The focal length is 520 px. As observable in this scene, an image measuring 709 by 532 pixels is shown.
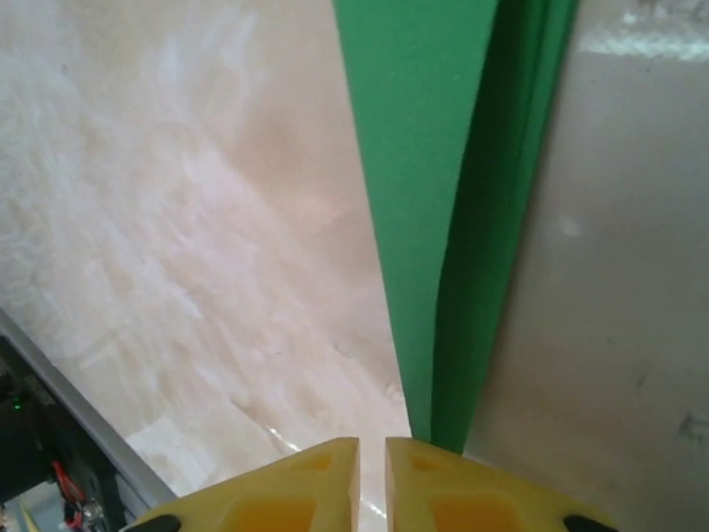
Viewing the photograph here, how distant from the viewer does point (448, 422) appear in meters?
0.091

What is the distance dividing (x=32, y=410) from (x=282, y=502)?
1.116ft

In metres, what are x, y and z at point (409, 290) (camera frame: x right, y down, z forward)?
(0.010, 0.004, 0.090)

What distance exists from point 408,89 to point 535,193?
0.083 ft

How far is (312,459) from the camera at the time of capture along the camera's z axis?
3.18 inches

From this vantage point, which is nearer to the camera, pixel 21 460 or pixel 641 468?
pixel 641 468

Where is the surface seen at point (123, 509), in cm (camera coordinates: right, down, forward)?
(-13.8, 14.5, 30.9)

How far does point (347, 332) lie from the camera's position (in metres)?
0.111

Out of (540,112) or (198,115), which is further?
(198,115)

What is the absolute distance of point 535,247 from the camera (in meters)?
0.075

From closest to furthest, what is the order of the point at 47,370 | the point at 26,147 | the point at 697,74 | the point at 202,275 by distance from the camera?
the point at 697,74, the point at 202,275, the point at 26,147, the point at 47,370

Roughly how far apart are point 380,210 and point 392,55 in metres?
0.025

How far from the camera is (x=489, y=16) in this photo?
0.221 feet

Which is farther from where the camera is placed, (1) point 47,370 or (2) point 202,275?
(1) point 47,370

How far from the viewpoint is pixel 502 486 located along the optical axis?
7.0cm

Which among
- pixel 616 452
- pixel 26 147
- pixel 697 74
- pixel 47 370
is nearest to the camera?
pixel 697 74

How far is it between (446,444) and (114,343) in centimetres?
17.5

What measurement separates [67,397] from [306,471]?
29.3cm

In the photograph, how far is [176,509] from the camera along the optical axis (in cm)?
6.6

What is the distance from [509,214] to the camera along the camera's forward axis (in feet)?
0.243

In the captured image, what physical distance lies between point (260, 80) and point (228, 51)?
0.037 feet

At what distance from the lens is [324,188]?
0.103 meters

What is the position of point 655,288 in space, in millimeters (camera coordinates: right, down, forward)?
(39, 3, 65)
